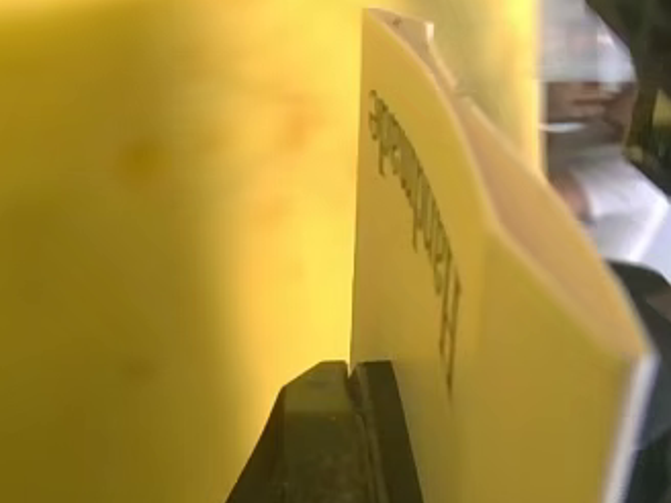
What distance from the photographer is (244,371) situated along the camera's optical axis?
0.418ft

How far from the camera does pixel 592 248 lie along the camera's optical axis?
0.054 m

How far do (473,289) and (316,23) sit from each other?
0.104 metres

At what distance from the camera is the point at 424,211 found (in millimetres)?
66

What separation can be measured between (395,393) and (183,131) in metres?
0.055

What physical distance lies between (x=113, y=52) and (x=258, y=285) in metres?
0.045

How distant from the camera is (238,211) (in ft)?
0.412

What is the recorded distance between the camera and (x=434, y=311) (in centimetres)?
6.1

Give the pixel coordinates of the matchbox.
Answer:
(487, 422)

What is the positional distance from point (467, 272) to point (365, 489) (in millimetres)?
21

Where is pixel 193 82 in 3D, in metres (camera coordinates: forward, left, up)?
(0.115, 0.020, 0.023)

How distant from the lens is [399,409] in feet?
0.239

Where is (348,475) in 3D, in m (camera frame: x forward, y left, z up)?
(0.067, -0.001, -0.019)

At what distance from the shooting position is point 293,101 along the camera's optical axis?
141 mm

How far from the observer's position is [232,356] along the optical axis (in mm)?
124
